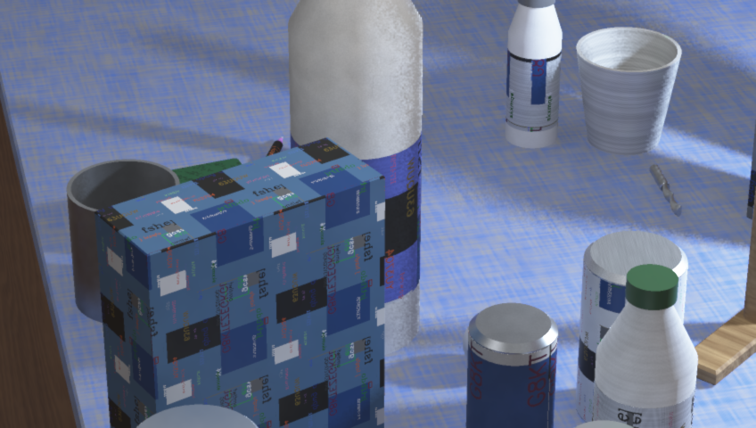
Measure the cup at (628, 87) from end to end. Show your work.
True size ≈ 10.7 cm
Edges: (628, 27), (628, 154)
Apparent size = 154 - 27 = 127 px
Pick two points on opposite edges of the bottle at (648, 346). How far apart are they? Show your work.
True size ≈ 5.5 cm
Edges: (600, 343), (694, 349)
Apparent size = √((694 - 600)² + (349 - 343)²) = 94 px
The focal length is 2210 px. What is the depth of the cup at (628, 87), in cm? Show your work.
Distance from the camera = focal length · true size / apparent size = 2210 · 10.7 / 127 = 186.2 cm
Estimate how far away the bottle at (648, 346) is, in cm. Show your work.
Distance from the camera = focal length · true size / apparent size = 2210 · 5.5 / 94 = 129.3 cm
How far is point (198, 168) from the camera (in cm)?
167.3
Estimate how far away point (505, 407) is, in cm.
131.0
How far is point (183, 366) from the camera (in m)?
1.28
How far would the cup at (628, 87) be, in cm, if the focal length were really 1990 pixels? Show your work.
Distance from the camera = focal length · true size / apparent size = 1990 · 10.7 / 127 = 167.7 cm
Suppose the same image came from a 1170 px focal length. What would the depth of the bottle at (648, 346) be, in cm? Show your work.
Distance from the camera = focal length · true size / apparent size = 1170 · 5.5 / 94 = 68.5 cm
